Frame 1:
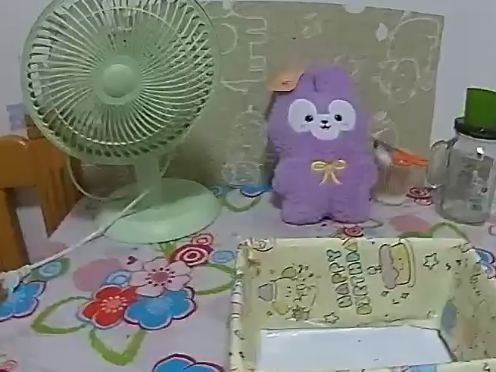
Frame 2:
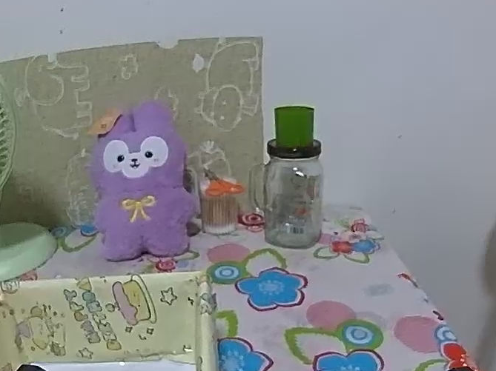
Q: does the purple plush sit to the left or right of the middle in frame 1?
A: Right
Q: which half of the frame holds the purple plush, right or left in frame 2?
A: Left
